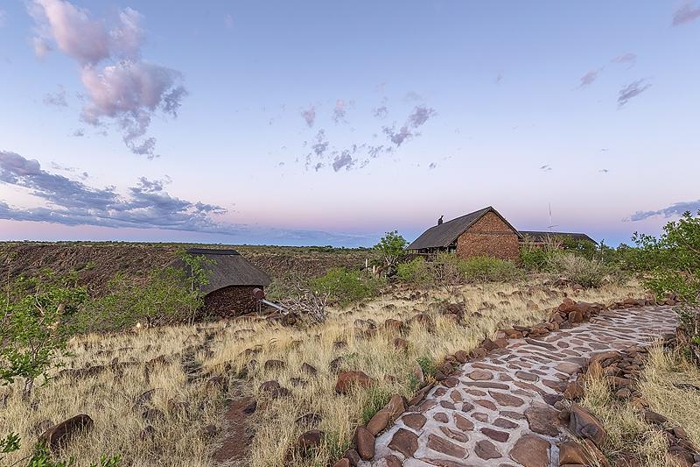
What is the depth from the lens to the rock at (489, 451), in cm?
348.0
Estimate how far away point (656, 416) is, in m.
3.602
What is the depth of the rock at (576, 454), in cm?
315.1
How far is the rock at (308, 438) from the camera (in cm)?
353.9
